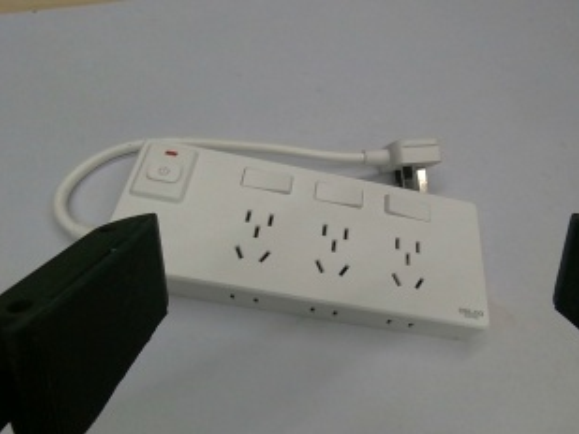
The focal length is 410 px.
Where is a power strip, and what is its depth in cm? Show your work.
Location: (311, 244)
Edge pixels: (116, 206), (484, 280)
Span in pixels = sqrt((484 - 116)**2 + (280 - 206)**2) = 375 px
Real span ~ 21.1 cm
Depth = focal length * real span / span in pixels = 410 * 21.1 / 375 = 23.1 cm
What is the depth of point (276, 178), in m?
0.246
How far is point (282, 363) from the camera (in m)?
0.218
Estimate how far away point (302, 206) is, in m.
0.241
